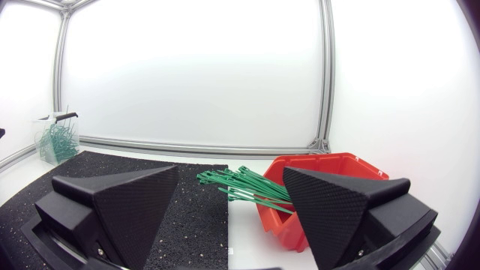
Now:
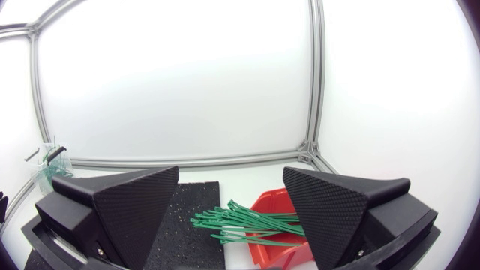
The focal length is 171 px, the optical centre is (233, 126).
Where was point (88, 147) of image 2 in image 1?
[98, 124]
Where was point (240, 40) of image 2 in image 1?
[259, 37]
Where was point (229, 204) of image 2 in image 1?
[241, 168]
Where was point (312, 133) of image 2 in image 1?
[323, 131]
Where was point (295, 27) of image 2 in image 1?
[307, 31]
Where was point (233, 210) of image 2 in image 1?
[244, 174]
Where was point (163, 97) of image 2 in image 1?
[183, 80]
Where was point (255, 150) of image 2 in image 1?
[266, 143]
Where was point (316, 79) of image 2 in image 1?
[326, 78]
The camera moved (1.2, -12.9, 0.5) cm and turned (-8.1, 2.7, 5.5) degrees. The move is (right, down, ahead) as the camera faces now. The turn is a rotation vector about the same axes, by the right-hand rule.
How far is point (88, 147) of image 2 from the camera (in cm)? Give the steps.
In image 1: (98, 124)
Lens distortion: too large to triangulate
Depth by eye ≈ 57.3 cm
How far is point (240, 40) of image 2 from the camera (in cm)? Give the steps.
In image 1: (259, 37)
Lens distortion: too large to triangulate
Depth by eye ≈ 51.1 cm
